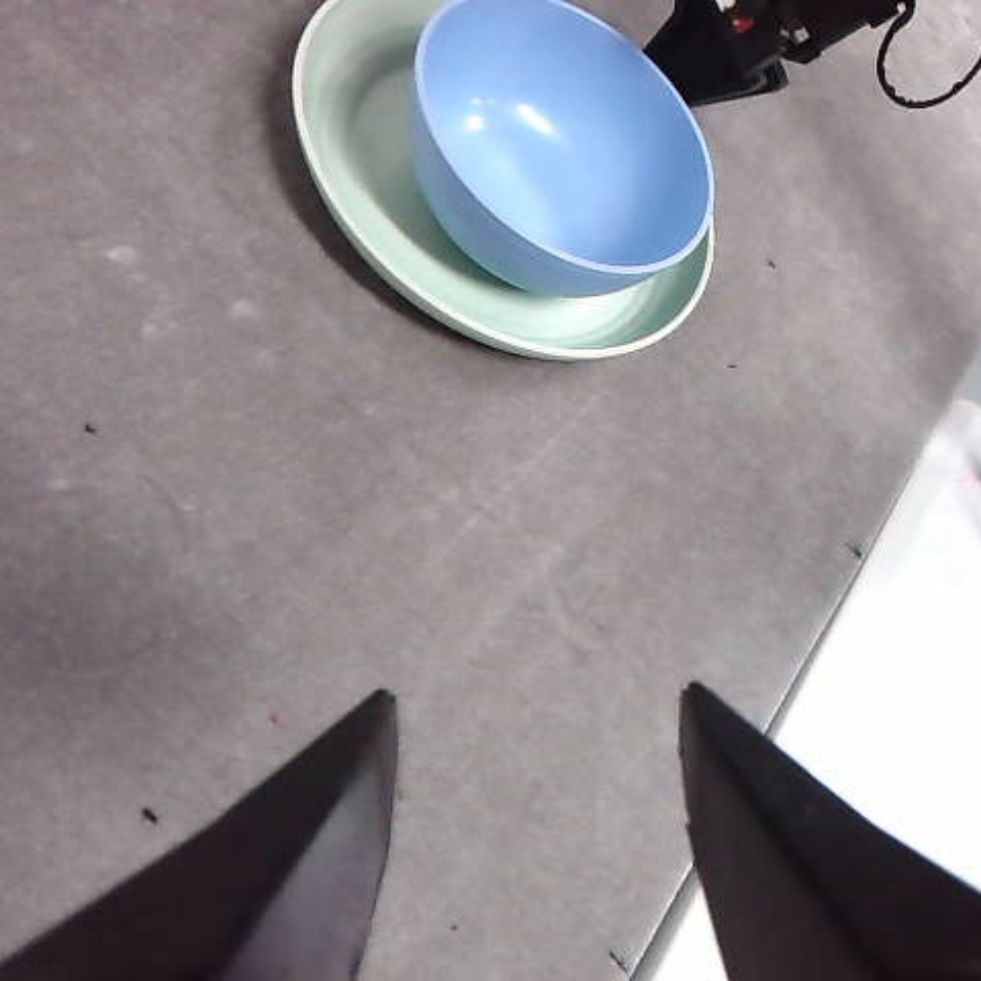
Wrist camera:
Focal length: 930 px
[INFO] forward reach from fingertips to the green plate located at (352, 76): 34 cm
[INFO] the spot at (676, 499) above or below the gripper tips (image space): above
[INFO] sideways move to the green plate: 8 cm left
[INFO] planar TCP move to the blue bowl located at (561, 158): 1 cm right, 6 cm up
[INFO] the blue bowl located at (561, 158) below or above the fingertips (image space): above
